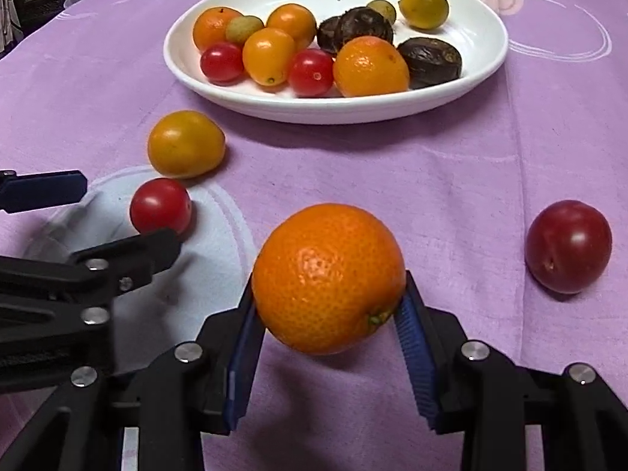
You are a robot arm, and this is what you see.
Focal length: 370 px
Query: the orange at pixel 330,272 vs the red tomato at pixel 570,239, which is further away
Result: red tomato
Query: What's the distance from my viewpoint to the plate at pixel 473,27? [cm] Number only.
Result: 26.4
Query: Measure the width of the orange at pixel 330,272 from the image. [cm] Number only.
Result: 4.3
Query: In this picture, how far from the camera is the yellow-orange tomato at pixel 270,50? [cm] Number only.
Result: 21.3
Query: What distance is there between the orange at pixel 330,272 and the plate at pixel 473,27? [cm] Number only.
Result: 25.6
